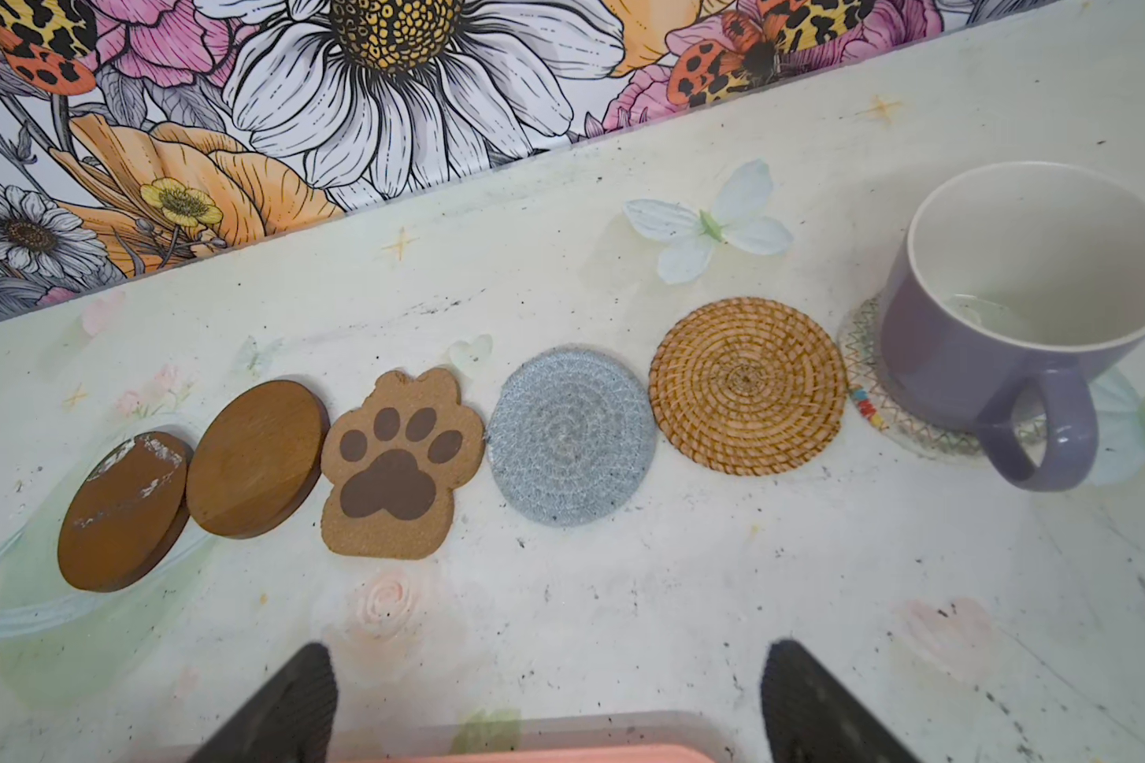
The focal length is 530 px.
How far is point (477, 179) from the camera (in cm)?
46.2
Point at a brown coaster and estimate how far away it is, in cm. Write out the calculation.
Position in the image: (749, 375)
Edges: (732, 473), (762, 298)
Apparent size = sqrt((762 - 732)**2 + (473 - 298)**2) = 178 px
True size ~ 10.5 cm
Depth = focal length * true size / apparent size = 530 * 10.5 / 178 = 31.3 cm
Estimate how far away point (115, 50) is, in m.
0.389
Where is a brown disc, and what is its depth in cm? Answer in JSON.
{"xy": [124, 520], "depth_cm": 38.3}
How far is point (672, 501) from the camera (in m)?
0.292
